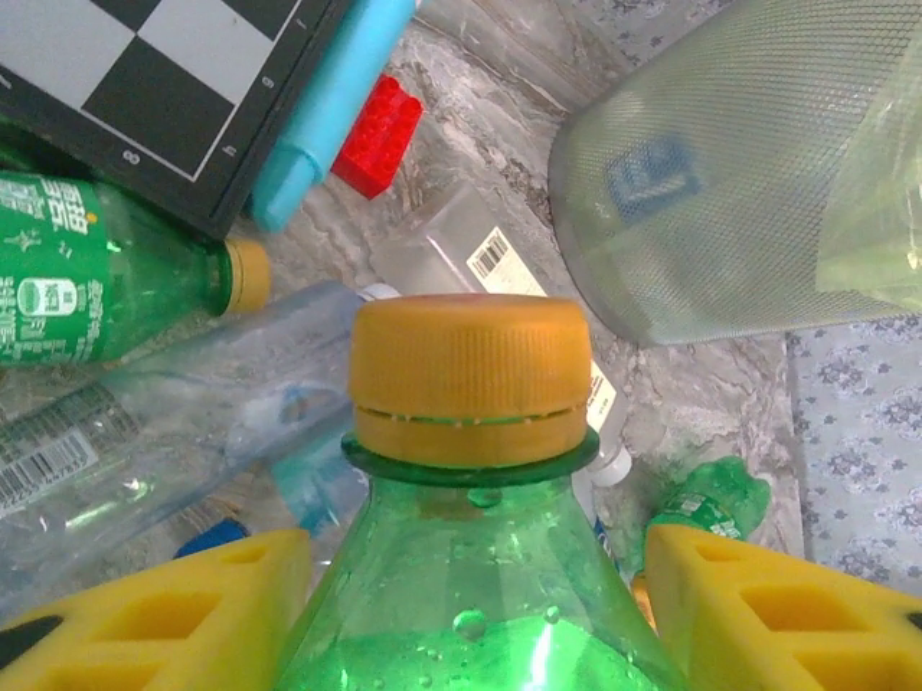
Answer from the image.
Judging by the image, how wide do you think the blue label near (654, 176) is?
Options: 56 millimetres | 37 millimetres
56 millimetres

Pick the nearer of the green bottle near (471, 579) and the blue label near (654, 176).
Options: the green bottle | the blue label
the green bottle

Q: distance between the yellow cap near (466, 380) and the blue label near (654, 176)?
Options: 332 millimetres | 515 millimetres | 799 millimetres
332 millimetres

